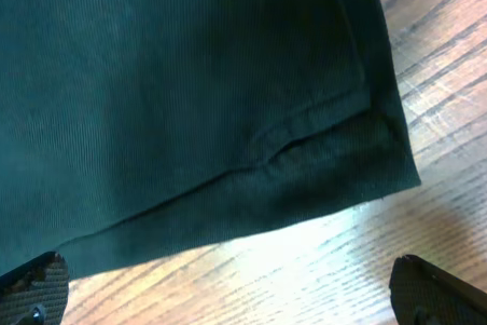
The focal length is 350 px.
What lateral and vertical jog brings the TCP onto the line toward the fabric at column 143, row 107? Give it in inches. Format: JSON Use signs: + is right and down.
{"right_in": -1.2, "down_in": -1.2}

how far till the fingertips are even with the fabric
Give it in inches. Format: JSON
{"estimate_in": 2.0}

